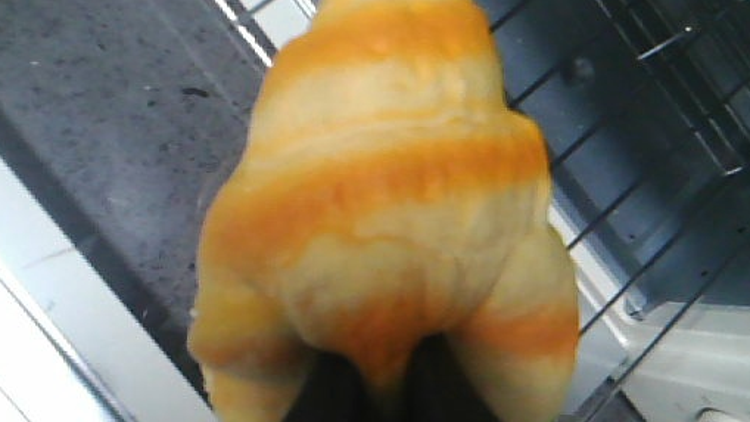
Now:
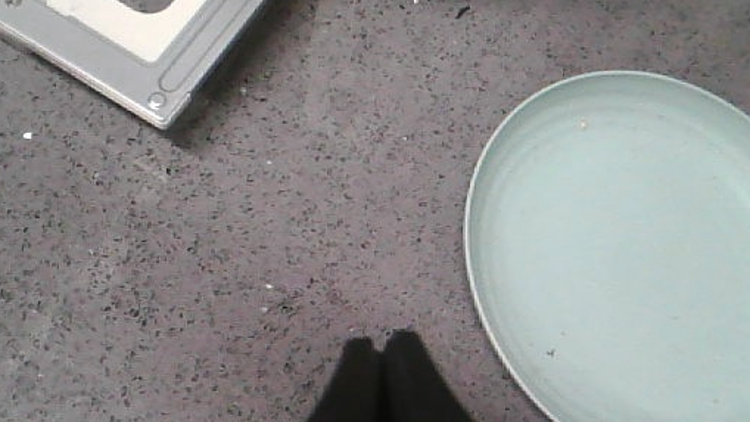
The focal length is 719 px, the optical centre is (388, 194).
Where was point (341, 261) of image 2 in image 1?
out of view
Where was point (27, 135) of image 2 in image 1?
out of view
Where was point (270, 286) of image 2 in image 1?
out of view
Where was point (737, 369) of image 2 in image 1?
out of view
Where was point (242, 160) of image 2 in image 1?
out of view
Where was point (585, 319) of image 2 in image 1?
out of view
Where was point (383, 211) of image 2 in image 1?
out of view
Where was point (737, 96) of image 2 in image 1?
out of view
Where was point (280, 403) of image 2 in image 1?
out of view
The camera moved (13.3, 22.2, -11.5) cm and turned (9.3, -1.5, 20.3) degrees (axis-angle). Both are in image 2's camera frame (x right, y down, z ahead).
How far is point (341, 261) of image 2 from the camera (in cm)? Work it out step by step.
In image 1: out of view, so can't triangulate
Depth ≈ 33.6 cm
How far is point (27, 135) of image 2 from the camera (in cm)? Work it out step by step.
In image 1: out of view, so can't triangulate
Depth ≈ 32.7 cm
